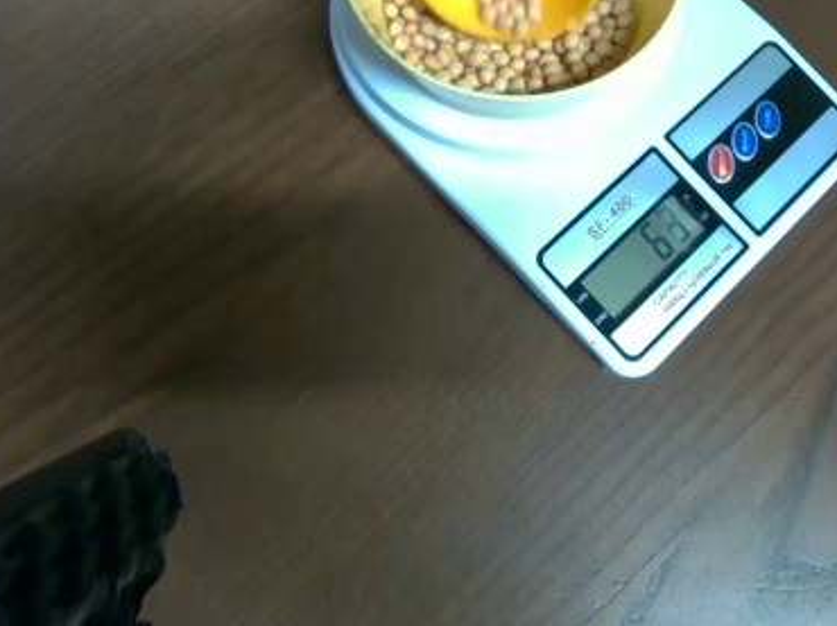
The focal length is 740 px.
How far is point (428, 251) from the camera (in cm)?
29.8
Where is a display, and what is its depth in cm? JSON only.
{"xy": [668, 231], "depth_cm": 28.7}
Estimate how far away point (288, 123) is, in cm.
31.3
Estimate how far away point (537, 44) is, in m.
0.28
